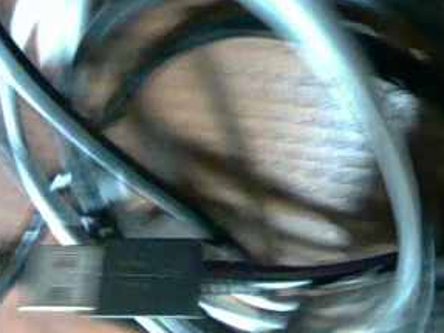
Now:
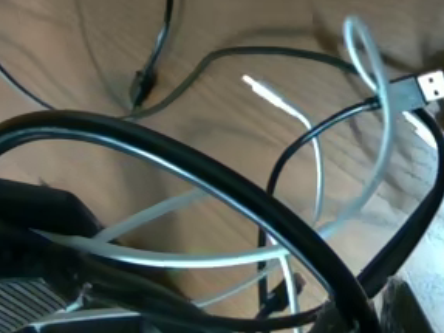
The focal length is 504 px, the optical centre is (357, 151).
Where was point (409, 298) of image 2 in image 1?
on the gripper
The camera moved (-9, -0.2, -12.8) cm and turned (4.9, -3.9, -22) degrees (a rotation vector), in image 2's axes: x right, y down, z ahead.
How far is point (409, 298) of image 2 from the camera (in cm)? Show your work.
Match in image 1: it moves with the camera, so can't triangulate
Estimated depth ~ 8.5 cm
